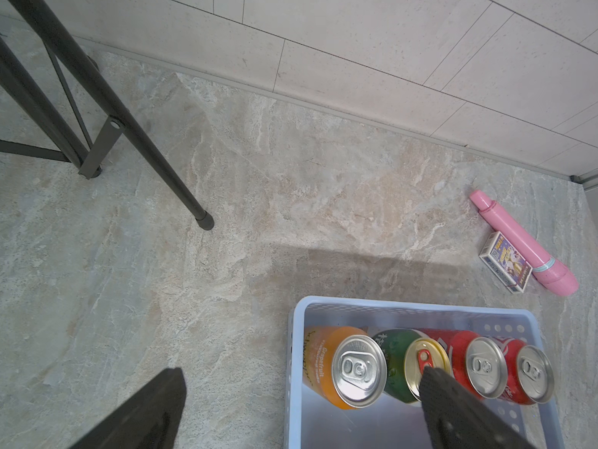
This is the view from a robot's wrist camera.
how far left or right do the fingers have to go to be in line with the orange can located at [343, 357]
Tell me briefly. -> 0.034 metres to the right.
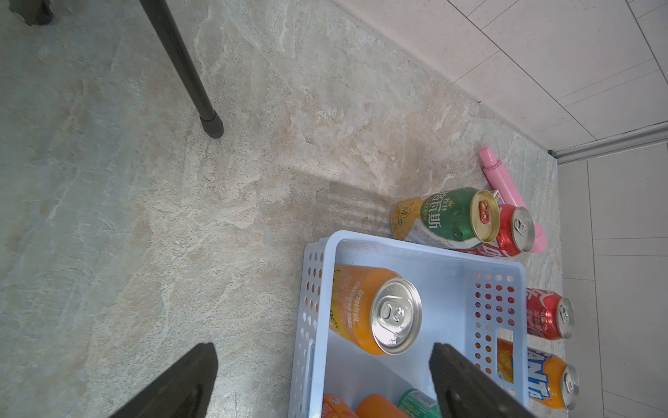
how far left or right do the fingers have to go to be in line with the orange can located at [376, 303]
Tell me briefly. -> 0.039 metres to the right.
